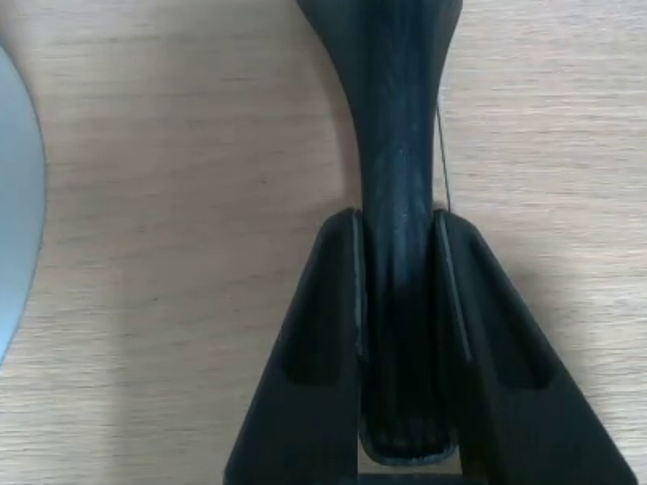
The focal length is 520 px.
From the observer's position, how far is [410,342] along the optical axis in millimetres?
109

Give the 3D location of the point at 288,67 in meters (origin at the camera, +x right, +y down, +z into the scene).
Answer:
(-0.009, -0.049, 0.145)

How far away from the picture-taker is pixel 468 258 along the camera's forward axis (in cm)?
10.3

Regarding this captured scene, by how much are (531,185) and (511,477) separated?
0.312 ft

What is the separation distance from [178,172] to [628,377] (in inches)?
5.18

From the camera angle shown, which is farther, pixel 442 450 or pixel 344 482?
pixel 442 450

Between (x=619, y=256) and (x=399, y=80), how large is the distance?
7.9cm

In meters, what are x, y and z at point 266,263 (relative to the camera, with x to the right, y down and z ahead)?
(-0.015, 0.005, 0.136)

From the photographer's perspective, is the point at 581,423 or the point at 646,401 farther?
the point at 646,401

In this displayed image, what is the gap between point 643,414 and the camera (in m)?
0.130

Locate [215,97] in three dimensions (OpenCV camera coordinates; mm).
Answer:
(-29, -40, 144)

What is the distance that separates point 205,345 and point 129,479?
3.7cm

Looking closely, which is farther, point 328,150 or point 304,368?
point 328,150

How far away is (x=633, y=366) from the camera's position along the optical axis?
0.433 ft

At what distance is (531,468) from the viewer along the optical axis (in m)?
0.065

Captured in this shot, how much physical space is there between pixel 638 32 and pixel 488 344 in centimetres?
11.8

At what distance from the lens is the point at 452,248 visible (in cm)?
10.5

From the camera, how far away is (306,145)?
0.141 metres

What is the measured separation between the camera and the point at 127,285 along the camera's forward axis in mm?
136

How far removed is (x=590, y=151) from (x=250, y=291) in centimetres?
10.1

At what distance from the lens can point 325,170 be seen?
139mm
